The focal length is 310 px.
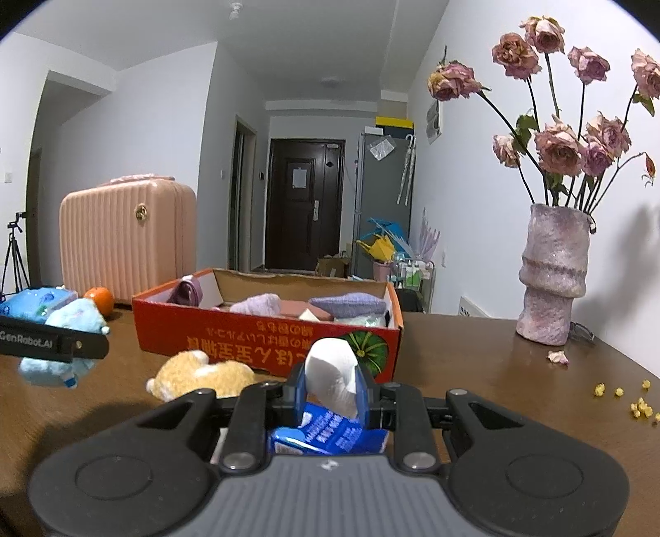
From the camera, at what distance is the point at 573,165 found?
10.54 inches

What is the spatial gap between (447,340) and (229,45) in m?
3.37

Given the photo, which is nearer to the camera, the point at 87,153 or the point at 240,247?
the point at 87,153

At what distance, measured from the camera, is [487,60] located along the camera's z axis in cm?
95.3

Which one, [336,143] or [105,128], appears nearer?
[105,128]

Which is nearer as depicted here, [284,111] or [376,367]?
[376,367]

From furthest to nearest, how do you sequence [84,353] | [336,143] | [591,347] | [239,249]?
[336,143] > [239,249] > [591,347] > [84,353]

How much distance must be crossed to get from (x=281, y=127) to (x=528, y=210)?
14.539 feet

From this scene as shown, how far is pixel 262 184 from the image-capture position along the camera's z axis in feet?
14.38

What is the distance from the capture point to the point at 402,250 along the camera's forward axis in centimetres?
243.0

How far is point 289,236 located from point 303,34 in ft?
10.14

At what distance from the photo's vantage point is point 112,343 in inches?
13.97

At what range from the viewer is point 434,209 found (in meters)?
2.05

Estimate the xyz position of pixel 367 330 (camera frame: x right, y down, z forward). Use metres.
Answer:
(0.035, 0.031, 0.296)

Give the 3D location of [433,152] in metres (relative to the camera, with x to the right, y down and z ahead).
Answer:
(0.768, -1.090, 2.025)

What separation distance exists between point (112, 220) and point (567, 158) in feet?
2.35

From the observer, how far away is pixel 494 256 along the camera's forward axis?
1.11 metres

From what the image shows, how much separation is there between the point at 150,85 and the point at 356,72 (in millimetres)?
2349

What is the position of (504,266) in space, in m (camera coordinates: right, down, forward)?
(0.654, -0.120, 1.025)

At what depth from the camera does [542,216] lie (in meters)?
0.42

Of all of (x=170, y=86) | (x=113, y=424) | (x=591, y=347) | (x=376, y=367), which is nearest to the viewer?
(x=113, y=424)

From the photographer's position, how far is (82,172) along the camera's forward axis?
2408 millimetres

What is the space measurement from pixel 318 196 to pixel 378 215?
6.441 ft
